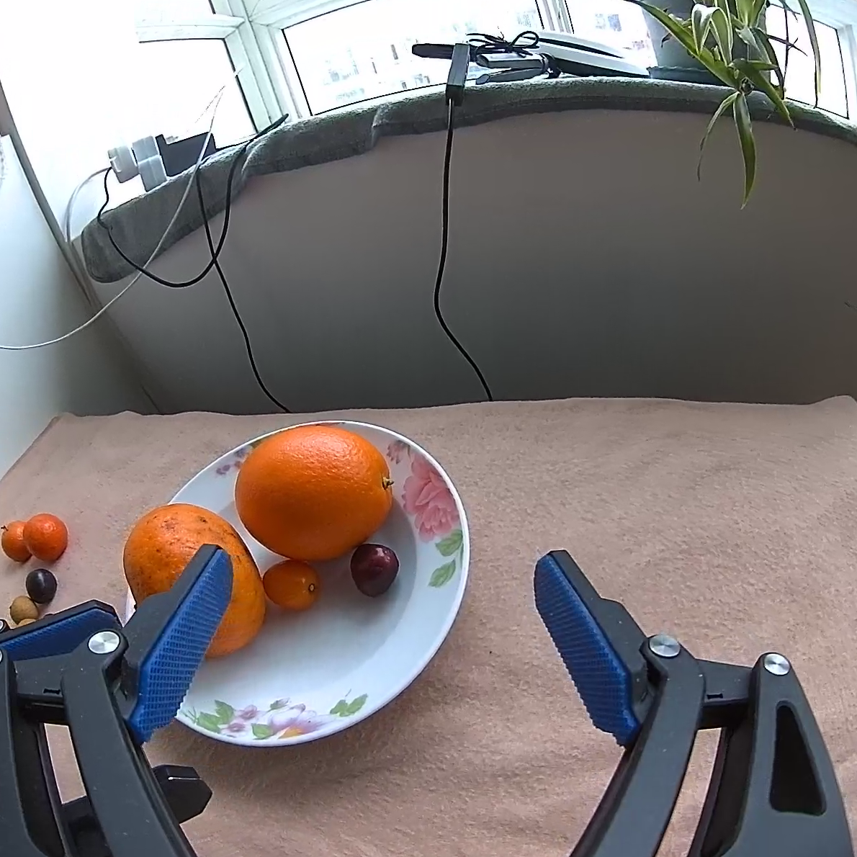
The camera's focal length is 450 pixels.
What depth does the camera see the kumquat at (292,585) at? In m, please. 0.192
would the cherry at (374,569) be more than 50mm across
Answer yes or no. no
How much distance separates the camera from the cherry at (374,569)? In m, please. 0.189
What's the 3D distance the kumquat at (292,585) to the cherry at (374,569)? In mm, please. 39
